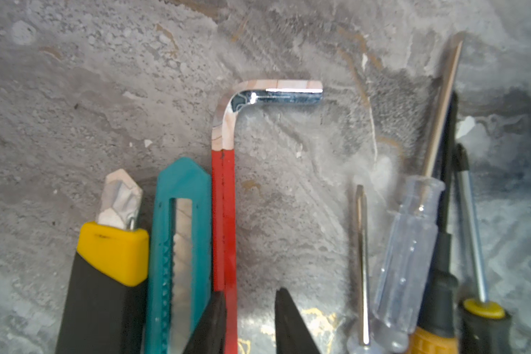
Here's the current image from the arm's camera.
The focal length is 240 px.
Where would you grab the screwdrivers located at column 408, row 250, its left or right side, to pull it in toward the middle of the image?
left
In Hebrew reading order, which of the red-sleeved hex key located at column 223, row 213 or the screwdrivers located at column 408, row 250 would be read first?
the screwdrivers
